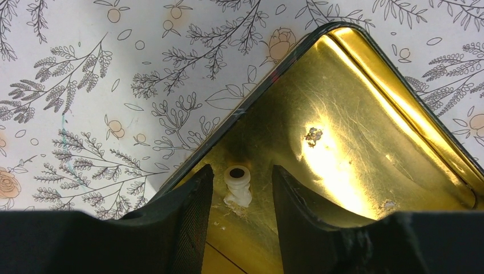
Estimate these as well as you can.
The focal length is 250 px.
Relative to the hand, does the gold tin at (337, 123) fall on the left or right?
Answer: My answer: right.
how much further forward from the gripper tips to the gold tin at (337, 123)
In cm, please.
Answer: Around 3.0 centimeters to go.
